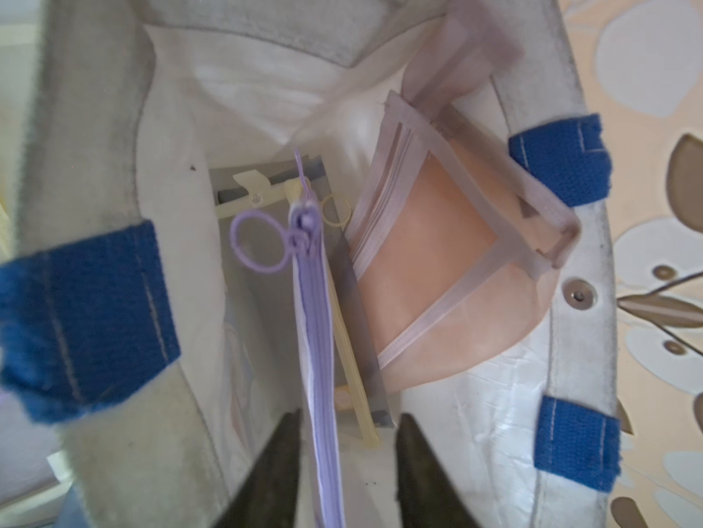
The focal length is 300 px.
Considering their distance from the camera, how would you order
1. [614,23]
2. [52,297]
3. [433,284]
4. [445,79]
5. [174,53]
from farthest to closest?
1. [614,23]
2. [433,284]
3. [445,79]
4. [174,53]
5. [52,297]

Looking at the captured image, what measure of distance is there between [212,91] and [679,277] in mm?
406

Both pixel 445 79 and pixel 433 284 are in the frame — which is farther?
pixel 433 284

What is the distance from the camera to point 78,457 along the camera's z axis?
0.07m

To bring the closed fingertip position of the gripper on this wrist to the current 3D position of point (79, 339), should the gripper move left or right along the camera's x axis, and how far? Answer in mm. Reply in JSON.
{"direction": "left", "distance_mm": 59}

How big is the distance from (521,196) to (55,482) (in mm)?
389

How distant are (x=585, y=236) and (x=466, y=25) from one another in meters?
0.10

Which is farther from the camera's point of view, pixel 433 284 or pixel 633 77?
pixel 633 77

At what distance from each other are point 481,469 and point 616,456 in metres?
0.08

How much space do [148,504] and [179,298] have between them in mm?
51

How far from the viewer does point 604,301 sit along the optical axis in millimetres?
148

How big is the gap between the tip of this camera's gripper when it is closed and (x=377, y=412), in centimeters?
19.2

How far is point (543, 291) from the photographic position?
0.479 ft

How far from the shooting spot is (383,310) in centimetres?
23.7

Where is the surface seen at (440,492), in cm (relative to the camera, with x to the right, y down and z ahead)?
(1.9, 4.6, 6.5)

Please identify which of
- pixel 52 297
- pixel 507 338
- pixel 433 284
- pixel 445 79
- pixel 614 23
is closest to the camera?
pixel 52 297

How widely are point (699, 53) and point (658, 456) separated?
44.5cm

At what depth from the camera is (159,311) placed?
0.09 meters

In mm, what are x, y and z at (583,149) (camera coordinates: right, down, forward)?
(96, -44, 123)

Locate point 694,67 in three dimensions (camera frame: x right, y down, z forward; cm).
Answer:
(24.7, -13.2, 21.4)

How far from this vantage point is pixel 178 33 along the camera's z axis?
0.08 metres

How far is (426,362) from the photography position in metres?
0.23

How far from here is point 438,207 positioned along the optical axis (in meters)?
0.16

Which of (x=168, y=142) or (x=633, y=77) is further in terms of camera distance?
(x=633, y=77)

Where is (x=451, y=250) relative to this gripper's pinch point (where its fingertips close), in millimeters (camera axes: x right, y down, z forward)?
(58, -58, 73)

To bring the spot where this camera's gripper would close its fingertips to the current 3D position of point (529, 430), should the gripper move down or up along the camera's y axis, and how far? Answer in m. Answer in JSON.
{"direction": "down", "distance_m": 0.043}

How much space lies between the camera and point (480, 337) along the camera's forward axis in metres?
0.18
